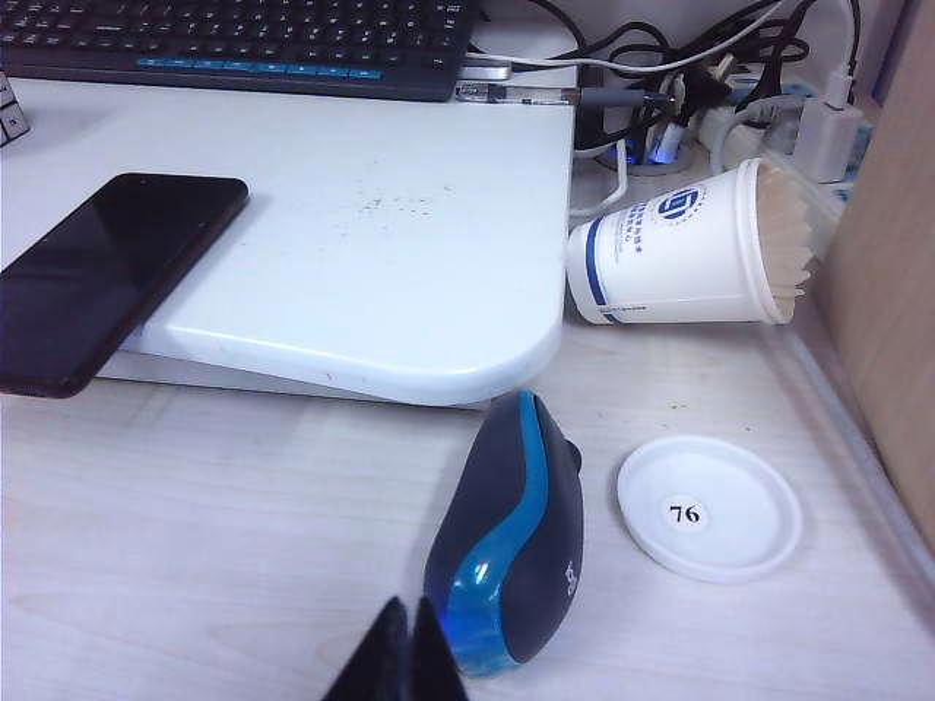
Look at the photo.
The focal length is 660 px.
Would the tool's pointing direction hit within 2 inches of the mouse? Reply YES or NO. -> NO
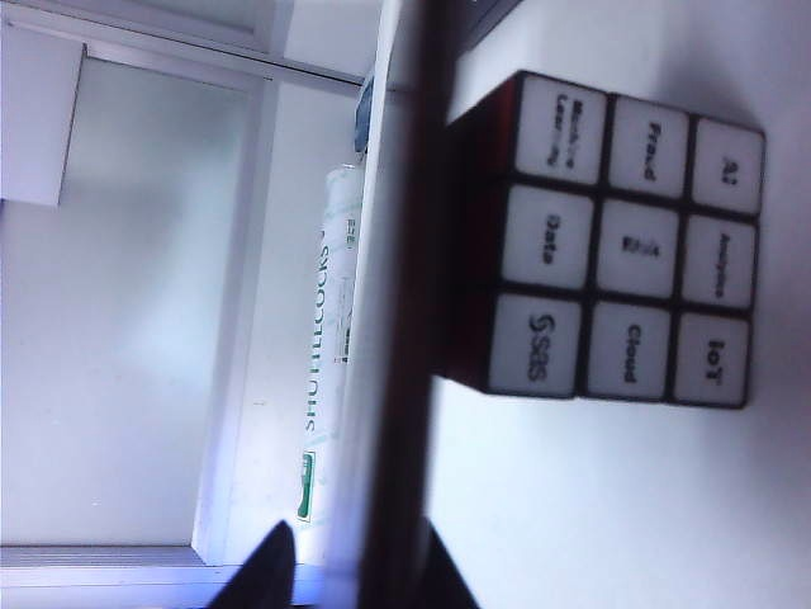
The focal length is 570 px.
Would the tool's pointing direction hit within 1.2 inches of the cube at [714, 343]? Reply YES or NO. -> NO
